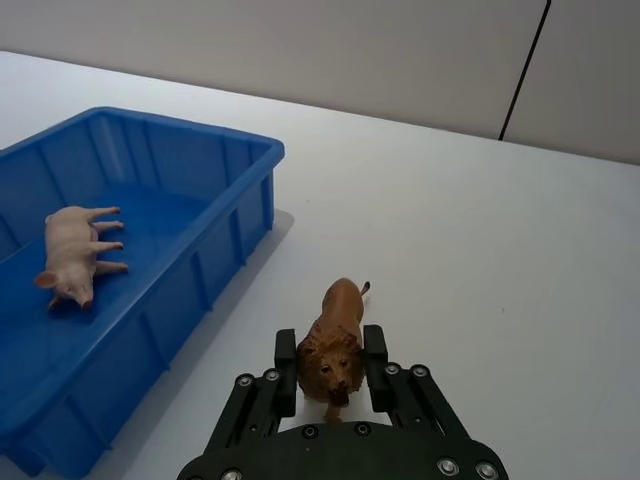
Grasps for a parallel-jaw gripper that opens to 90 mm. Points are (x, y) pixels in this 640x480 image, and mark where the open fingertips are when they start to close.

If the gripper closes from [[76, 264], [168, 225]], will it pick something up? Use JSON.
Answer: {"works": false, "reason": "finger_hits_object"}

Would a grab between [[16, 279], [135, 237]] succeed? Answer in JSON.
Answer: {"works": true}

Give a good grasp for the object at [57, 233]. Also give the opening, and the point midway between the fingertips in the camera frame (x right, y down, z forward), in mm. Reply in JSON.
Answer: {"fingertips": [[27, 261], [155, 256]], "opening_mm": 87, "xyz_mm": [-162, 13, 280]}

